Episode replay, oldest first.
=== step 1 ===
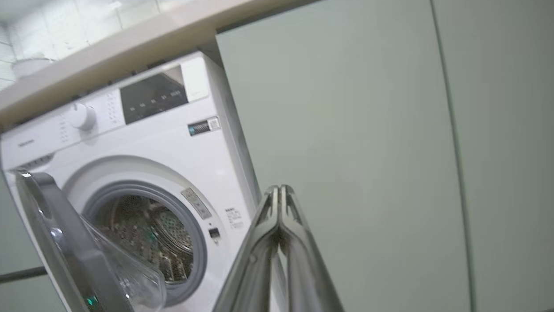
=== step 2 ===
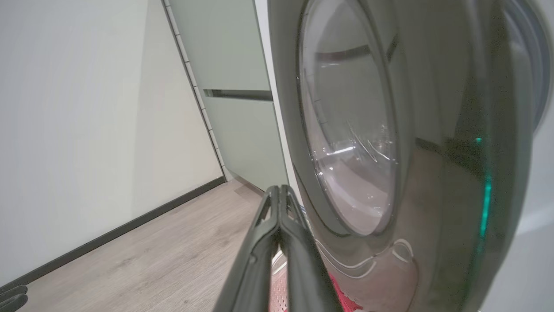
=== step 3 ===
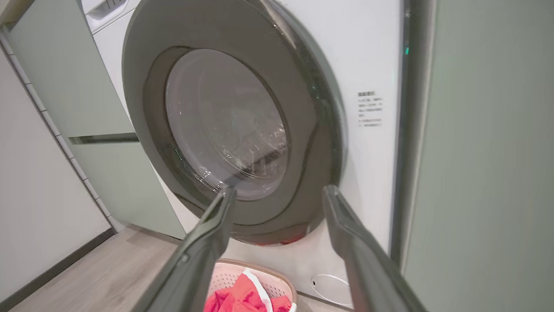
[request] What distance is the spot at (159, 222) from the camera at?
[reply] 81.2 cm
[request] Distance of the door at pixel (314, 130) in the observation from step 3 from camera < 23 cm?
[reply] no
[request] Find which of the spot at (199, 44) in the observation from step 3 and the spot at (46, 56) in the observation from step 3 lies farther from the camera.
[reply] the spot at (46, 56) in the observation from step 3
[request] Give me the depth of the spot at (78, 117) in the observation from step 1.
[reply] 47.8 cm
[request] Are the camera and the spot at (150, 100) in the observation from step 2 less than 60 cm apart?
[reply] no
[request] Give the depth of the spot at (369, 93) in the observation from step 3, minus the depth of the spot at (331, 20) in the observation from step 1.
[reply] -13.9 cm
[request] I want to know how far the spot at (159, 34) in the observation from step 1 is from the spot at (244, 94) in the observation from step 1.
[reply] 19.1 cm
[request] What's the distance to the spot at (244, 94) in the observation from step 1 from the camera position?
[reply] 45.9 cm
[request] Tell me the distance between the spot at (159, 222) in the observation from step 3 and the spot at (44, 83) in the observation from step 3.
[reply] 65.5 cm
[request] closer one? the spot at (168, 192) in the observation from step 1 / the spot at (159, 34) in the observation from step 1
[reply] the spot at (159, 34) in the observation from step 1
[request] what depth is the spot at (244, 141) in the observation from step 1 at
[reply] 47.9 cm
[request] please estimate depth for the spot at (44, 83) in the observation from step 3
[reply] 77.2 cm
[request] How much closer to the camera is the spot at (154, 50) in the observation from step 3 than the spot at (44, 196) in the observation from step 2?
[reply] 42.8 cm
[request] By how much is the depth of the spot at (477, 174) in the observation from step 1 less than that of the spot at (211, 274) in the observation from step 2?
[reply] 25.5 cm
